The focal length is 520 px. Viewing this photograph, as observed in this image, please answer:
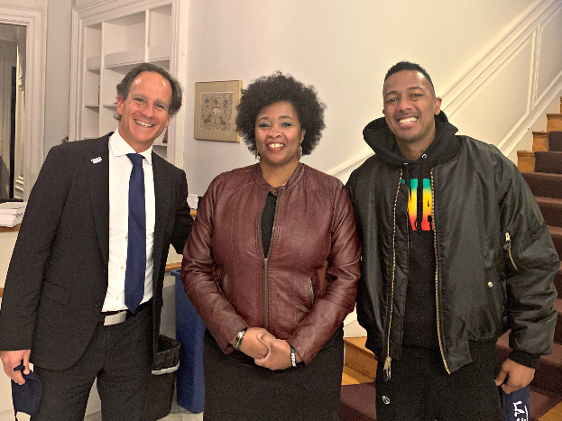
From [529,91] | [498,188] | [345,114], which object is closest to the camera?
[498,188]

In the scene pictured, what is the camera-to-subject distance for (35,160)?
606 cm

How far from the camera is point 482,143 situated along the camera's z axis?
5.59 feet

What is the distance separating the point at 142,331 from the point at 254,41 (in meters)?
2.62

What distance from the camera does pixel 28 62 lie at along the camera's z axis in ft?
19.5

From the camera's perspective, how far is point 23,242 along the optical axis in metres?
1.69

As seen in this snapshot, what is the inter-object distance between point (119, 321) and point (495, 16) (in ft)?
13.9

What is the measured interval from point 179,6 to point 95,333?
135 inches

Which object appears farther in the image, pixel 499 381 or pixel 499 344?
pixel 499 344

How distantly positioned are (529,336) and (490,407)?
0.84 ft

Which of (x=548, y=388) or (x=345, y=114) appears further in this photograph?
(x=345, y=114)

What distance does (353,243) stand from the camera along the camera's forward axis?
168 cm

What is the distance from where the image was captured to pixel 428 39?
3.96 metres

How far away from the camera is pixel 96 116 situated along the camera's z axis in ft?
19.9

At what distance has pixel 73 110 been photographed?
6.03m

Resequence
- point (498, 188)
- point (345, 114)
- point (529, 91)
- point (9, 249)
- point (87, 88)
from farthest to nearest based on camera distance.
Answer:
point (87, 88), point (529, 91), point (345, 114), point (9, 249), point (498, 188)

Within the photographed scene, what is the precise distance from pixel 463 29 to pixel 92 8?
12.9 feet

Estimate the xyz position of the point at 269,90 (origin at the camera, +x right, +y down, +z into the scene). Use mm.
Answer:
(-40, -410, 1763)

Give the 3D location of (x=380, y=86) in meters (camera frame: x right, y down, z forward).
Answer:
(0.72, -0.89, 3.73)

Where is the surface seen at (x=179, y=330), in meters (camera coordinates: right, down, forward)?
(-0.63, 0.74, 3.18)

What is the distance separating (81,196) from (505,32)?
4167 mm

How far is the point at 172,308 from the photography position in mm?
3340

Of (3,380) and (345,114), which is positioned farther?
(345,114)
